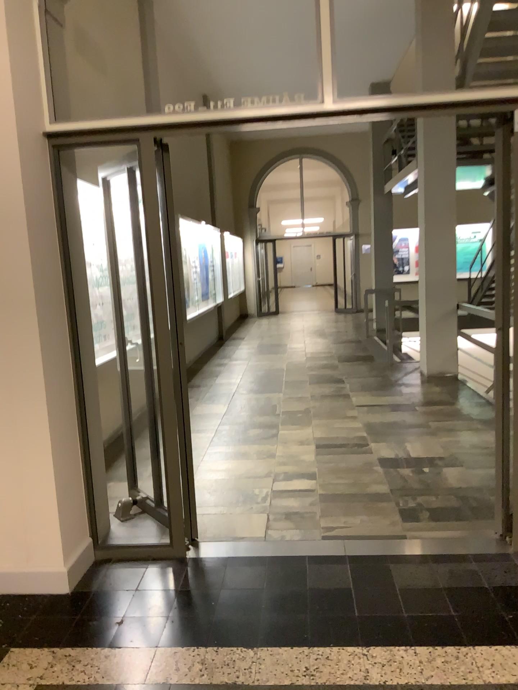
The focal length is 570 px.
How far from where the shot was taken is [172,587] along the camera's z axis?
2.65m

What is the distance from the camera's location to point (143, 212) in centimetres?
272

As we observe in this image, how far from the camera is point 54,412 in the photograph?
104 inches

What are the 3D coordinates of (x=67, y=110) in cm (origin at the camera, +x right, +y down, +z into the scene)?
(-91, -109, 275)

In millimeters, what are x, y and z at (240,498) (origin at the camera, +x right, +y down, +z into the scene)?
(-113, 1027, 3650)

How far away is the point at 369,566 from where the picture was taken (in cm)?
275

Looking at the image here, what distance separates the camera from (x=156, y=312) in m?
2.87

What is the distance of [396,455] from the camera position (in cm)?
422

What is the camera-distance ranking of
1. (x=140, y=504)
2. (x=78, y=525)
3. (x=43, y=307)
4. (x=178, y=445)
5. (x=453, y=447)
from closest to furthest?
(x=43, y=307)
(x=78, y=525)
(x=178, y=445)
(x=140, y=504)
(x=453, y=447)

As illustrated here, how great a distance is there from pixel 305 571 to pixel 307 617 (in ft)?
1.15

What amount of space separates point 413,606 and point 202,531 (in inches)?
49.4

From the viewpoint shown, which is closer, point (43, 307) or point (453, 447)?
point (43, 307)

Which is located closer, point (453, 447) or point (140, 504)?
point (140, 504)

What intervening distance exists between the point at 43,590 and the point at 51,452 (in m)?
0.65

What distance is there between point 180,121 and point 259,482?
2388 millimetres

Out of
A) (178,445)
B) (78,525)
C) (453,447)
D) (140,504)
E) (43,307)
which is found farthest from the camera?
(453,447)

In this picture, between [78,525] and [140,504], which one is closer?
[78,525]

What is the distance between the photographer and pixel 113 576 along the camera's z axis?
109 inches

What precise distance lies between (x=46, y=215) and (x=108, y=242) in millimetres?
711

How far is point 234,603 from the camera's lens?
8.22 feet

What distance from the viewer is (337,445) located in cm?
454

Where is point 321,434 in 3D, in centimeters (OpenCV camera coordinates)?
(53, 81, 484)

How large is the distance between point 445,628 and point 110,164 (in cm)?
298
